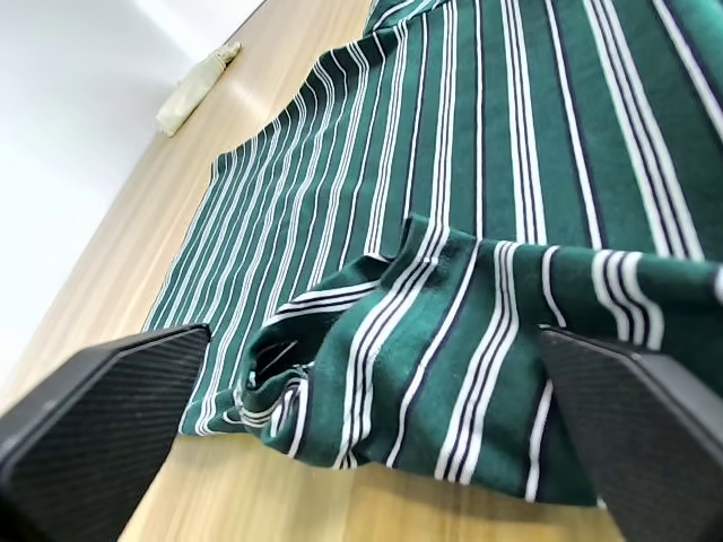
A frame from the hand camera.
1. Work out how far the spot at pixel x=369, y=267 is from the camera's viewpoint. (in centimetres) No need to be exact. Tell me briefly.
The z-distance from the camera to the spot at pixel x=369, y=267 is 14 cm.
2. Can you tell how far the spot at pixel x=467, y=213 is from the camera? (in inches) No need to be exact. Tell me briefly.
The distance between the lens and the spot at pixel x=467, y=213 is 6 in.
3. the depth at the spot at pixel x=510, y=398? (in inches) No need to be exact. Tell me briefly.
The camera is separated from the spot at pixel x=510, y=398 by 4 in.
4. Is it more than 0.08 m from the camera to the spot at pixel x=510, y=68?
yes
